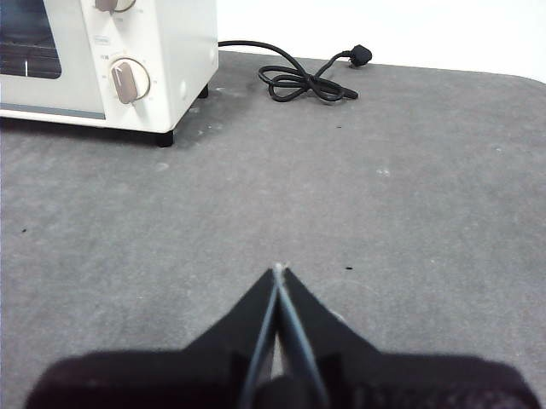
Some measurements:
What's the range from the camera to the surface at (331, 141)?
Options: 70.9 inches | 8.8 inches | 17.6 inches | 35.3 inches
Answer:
17.6 inches
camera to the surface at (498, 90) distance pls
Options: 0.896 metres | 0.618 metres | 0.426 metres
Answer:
0.618 metres
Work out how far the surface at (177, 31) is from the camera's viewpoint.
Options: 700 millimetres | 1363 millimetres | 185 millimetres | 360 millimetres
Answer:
360 millimetres
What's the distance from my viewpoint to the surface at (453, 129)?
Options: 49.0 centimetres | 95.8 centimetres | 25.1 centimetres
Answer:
49.0 centimetres
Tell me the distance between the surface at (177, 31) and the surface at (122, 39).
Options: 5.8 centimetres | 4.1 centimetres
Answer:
5.8 centimetres
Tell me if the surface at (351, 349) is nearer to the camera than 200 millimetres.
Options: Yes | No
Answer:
Yes
